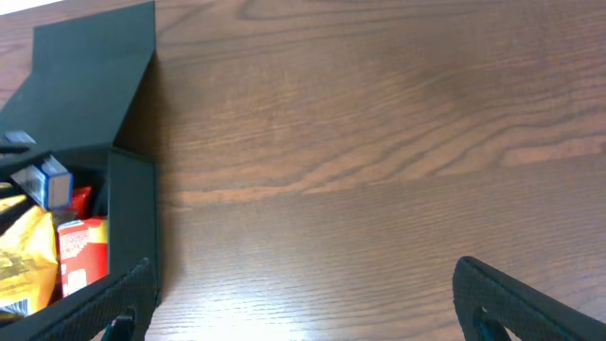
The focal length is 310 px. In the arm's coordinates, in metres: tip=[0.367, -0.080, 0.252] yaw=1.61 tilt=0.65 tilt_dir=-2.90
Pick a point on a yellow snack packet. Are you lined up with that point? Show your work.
Yellow snack packet: pixel (28, 250)
Spot straight below the gripper: (335, 246)
Gap right in the image: about -0.330 m
Gap up in the image: about -0.009 m
Image right, in the arm's axes = (cos(yaw), sin(yaw)) = (cos(1.61), sin(1.61)) = (-0.039, 0.999)
Image up, in the arm's axes = (-sin(yaw), cos(yaw)) = (-0.999, -0.039)
Move = gap right * image right + gap up * image up = -0.330 * (-0.039, 0.999) + (-0.009) * (-0.999, -0.039) = (0.022, -0.329) m
New position = tip + move = (0.367, -0.080) + (0.022, -0.329) = (0.389, -0.409) m
Length of the move = sqrt(0.022^2 + (-0.329)^2) = 0.330 m
Lined up (within 0.02 m)? 0.330 >= 0.02, so no
